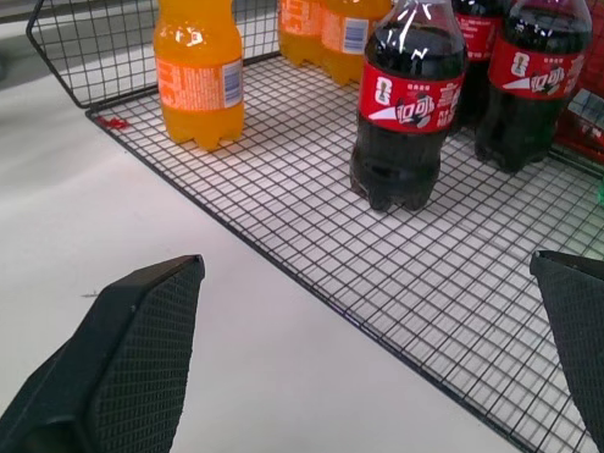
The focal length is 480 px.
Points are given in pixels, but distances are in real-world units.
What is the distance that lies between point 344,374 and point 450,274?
0.10 metres

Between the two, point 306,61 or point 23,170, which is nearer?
point 23,170

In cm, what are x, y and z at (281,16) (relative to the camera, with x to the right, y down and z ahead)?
(-2.0, -20.7, 48.3)

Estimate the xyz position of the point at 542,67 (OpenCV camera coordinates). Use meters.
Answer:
(0.161, -0.107, 0.318)

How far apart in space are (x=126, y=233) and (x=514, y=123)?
27.9 centimetres

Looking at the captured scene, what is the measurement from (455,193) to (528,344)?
0.14 meters

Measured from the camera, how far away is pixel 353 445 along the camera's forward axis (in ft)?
0.68

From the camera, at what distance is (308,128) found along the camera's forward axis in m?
0.42

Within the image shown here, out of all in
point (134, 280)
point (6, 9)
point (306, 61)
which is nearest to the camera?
point (134, 280)

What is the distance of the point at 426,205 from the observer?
0.35 m

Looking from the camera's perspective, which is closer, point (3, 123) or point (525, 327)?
point (525, 327)

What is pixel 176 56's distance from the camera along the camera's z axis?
333 millimetres

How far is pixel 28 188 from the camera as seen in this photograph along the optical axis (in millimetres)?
334

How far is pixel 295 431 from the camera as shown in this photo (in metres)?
0.21

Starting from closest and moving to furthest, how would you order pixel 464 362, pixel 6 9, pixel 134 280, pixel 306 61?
pixel 134 280 → pixel 464 362 → pixel 6 9 → pixel 306 61

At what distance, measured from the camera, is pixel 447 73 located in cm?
27.5

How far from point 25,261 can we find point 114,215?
0.192ft

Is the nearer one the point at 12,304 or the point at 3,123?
the point at 12,304

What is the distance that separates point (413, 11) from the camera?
0.27 meters

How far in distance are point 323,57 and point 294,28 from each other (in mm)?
41

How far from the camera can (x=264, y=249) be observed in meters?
0.30

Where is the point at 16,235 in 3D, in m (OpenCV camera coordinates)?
(-0.174, 0.005, 0.300)

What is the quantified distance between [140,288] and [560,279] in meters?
0.07
